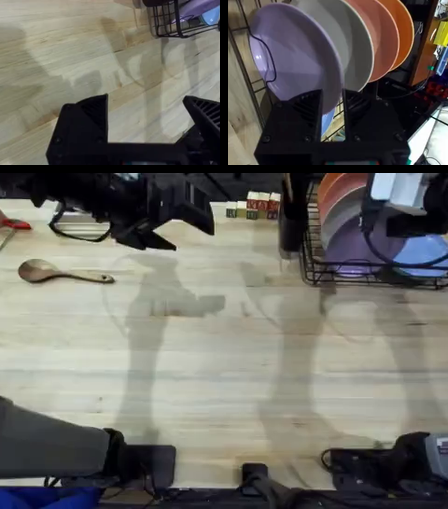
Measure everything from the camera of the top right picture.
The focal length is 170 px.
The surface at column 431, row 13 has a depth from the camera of 43.7 inches.
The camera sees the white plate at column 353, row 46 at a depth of 9.7 inches.
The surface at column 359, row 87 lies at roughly 10.2 inches from the camera.
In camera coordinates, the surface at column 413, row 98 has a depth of 86.2 inches.
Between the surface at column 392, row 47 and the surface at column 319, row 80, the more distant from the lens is the surface at column 392, row 47.
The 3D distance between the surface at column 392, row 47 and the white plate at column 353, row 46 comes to 3.4 inches.
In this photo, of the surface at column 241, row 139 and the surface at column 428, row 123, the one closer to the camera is the surface at column 241, row 139.
